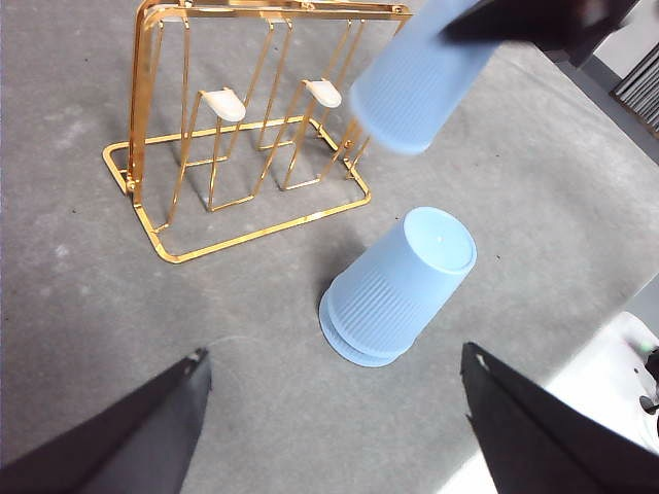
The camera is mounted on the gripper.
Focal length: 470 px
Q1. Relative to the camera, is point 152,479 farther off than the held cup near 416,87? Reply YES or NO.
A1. NO

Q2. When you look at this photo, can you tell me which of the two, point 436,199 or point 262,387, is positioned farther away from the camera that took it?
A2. point 436,199

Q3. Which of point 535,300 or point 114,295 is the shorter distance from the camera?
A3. point 114,295

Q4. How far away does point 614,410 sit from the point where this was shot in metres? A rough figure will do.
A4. 0.46 meters

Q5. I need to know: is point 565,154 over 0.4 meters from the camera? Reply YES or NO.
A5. YES

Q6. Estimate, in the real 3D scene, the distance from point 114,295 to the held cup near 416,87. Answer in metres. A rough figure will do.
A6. 0.25 meters

